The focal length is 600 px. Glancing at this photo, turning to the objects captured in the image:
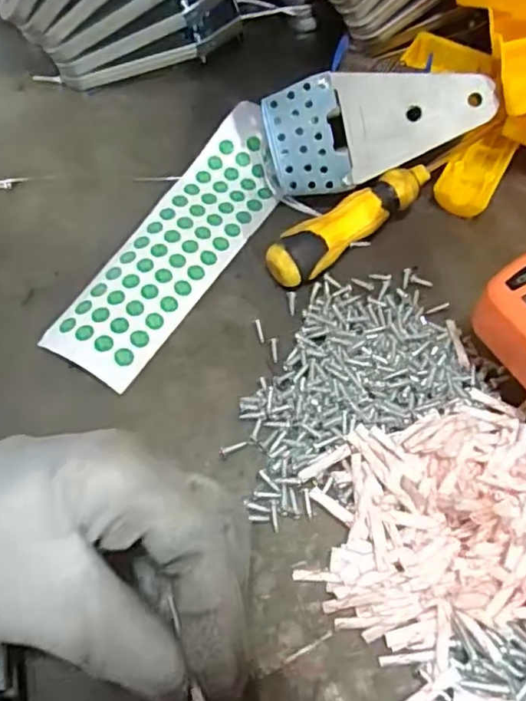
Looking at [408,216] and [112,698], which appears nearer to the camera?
[112,698]

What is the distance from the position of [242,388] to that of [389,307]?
94 mm

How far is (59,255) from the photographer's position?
1.163 ft

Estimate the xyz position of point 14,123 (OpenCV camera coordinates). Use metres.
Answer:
(-0.173, -0.160, 0.410)

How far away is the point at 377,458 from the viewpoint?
0.284 metres

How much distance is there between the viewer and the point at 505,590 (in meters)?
0.251

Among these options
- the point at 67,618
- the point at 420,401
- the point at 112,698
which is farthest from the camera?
the point at 420,401

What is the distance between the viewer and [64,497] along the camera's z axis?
7.62 inches

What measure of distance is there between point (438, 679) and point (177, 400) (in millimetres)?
165

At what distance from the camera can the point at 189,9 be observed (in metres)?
0.400

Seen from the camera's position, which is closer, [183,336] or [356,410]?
[356,410]

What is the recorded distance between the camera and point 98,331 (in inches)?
12.65

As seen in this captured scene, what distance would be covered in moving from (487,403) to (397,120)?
174 mm

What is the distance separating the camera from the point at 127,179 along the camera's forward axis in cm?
38.4

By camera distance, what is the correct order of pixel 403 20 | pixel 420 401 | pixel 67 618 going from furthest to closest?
pixel 403 20, pixel 420 401, pixel 67 618

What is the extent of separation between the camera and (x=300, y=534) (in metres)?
0.278

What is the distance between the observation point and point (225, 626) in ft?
0.624

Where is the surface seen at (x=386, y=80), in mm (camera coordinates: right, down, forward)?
(74, -163, 341)

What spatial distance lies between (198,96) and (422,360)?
26.8cm

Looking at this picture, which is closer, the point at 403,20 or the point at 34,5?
the point at 34,5

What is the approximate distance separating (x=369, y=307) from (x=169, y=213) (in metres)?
0.137

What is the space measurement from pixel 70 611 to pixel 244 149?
0.290 metres

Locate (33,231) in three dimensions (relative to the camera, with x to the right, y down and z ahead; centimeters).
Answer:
(-13.9, -7.4, 36.2)
